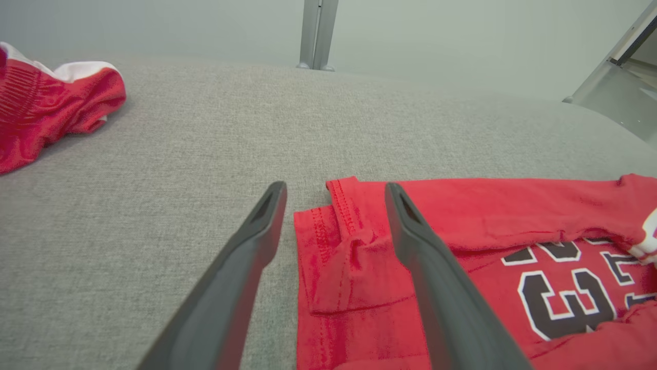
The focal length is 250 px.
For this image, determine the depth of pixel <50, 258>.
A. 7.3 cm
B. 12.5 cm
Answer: B
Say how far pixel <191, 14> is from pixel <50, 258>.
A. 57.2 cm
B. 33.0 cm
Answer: A
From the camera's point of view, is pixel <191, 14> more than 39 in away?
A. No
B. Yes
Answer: A
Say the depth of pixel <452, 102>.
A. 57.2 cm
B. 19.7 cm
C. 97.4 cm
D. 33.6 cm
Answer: D
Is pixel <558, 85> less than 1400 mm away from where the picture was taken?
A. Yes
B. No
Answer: A
